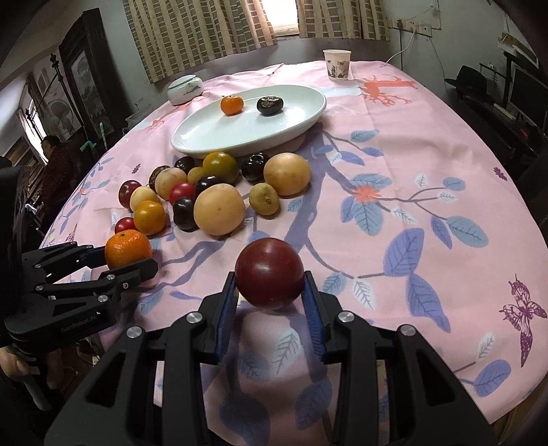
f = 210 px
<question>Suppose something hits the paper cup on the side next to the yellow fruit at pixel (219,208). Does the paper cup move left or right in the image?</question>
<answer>right</answer>
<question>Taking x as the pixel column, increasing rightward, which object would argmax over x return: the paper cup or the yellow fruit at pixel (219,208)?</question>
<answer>the paper cup</answer>
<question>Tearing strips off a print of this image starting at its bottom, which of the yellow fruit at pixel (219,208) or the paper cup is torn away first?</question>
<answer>the yellow fruit</answer>
